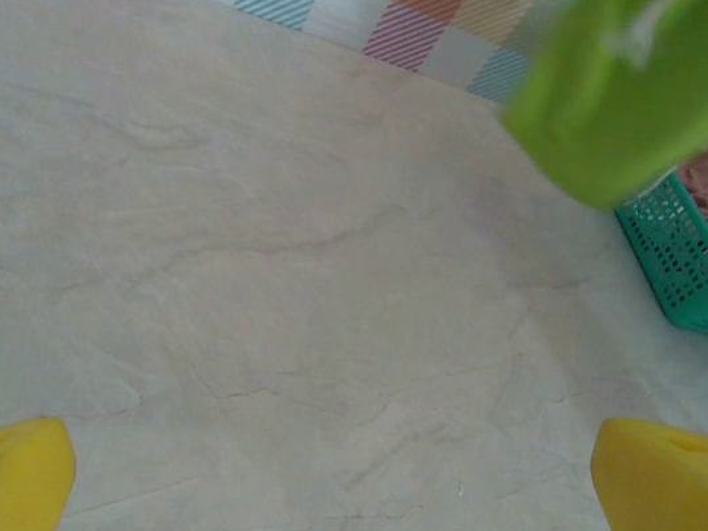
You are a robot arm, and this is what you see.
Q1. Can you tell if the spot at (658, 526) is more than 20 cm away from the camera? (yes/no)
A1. no

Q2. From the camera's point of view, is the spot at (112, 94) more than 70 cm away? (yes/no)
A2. no

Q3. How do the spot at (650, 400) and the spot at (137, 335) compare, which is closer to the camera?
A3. the spot at (137, 335)

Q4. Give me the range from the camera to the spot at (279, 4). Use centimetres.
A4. 60.6 cm

